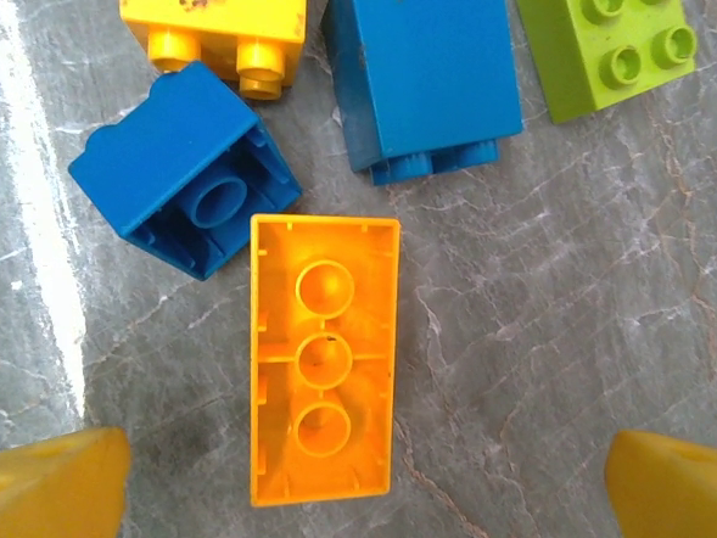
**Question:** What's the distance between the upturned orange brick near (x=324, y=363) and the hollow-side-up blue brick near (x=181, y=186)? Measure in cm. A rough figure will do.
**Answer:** 5cm

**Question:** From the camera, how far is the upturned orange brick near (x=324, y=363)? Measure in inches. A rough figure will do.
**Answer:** 4in

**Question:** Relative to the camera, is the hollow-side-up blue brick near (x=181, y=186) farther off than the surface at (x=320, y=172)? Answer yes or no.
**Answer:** no

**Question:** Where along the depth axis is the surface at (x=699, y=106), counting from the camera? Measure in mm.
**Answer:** 144mm

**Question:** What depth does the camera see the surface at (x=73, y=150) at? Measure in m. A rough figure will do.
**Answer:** 0.11m

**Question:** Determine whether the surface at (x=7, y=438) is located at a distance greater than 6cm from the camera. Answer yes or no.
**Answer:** yes

